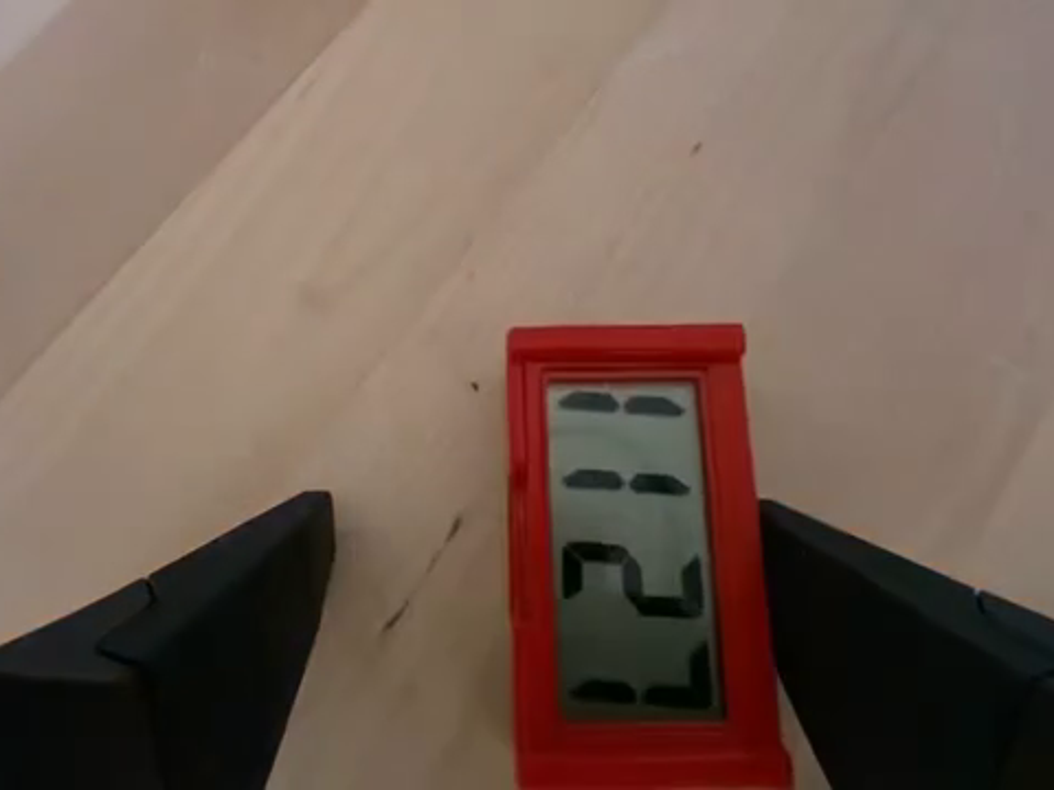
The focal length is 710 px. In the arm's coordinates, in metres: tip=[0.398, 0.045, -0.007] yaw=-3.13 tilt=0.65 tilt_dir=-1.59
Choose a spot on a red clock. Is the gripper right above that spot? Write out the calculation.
Red clock: at (640, 547)
Going straight down, the gripper lands at: (533, 526)
Gap right in the image ≈ 0.014 m
Gap up in the image ≈ -0.004 m
Image right, in the arm's axes = (cos(yaw), sin(yaw)) = (cos(-3.13), sin(-3.13)) = (-1.000, -0.012)
Image up, in the arm's axes = (-sin(yaw), cos(yaw)) = (0.012, -1.000)
Move = gap right · image right + gap up · image up = 0.014 · (-1.000, -0.012) + (-0.004) · (0.012, -1.000) = (-0.014, 0.004) m
New position = tip + move = (0.398, 0.045) + (-0.014, 0.004) = (0.384, 0.049) m
Distance to move = √((-0.014)² + 0.004²) = 0.015 m
Lined up (within 0.02 m)? 0.015 < 0.02, so yes
